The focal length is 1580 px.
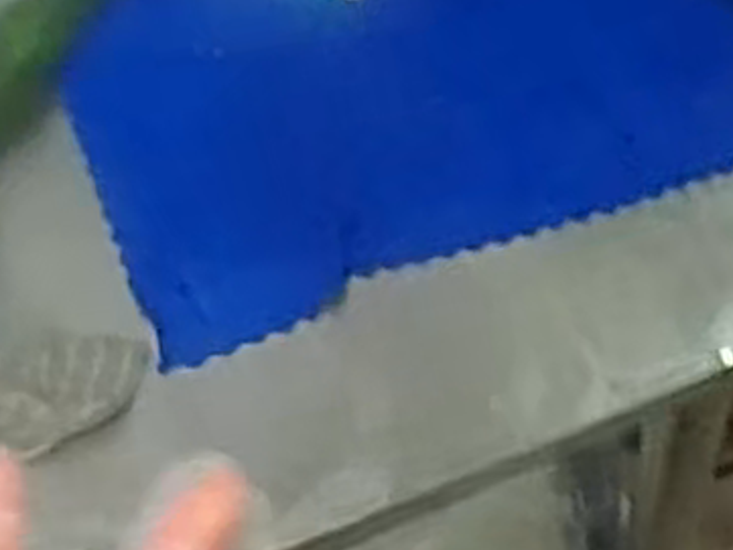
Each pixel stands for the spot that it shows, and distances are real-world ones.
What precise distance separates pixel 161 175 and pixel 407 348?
0.471 ft

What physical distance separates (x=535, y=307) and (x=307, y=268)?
100mm

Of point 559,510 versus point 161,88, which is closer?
point 161,88

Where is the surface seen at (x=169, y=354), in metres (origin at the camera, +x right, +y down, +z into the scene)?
(-0.084, 0.033, 0.679)

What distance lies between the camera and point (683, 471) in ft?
3.367

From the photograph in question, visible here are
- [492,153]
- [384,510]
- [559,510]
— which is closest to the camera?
[384,510]

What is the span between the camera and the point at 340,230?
0.702 m

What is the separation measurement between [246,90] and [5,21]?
11.7cm

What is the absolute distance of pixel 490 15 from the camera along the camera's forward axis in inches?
30.39

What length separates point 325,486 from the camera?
63.8 centimetres

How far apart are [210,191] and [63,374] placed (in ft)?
0.354

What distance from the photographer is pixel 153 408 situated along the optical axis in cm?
67.1

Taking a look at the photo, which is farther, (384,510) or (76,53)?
(76,53)

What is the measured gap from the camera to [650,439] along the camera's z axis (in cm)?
99.4

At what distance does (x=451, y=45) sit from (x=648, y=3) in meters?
0.098

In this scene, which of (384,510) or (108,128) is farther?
(108,128)

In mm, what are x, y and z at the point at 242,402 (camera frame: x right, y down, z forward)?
(-52, 53, 667)

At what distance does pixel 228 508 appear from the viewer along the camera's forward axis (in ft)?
1.118

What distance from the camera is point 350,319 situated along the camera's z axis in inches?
26.72

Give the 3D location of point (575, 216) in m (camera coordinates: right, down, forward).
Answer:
(0.093, -0.026, 0.702)

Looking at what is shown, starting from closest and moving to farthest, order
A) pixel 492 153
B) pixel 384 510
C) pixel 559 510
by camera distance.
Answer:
1. pixel 384 510
2. pixel 492 153
3. pixel 559 510

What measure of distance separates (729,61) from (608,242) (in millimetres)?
114

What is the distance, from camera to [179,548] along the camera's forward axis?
336 millimetres
